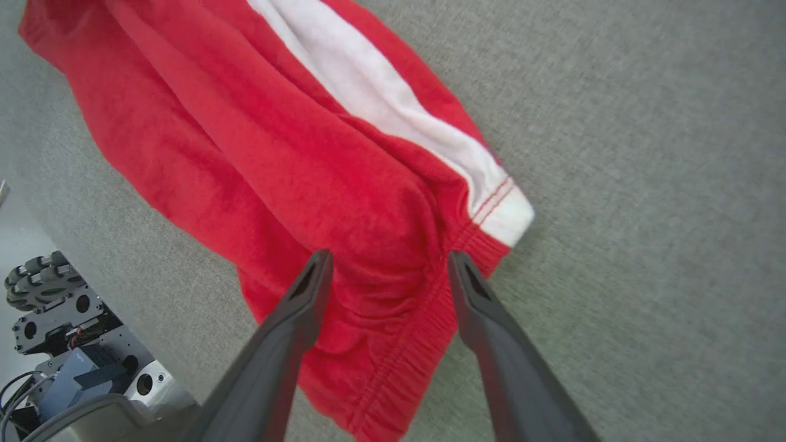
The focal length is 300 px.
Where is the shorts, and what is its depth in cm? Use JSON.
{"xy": [295, 160], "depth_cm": 12.5}
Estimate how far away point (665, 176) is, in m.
0.12
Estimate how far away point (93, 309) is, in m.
0.40
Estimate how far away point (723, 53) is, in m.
0.13
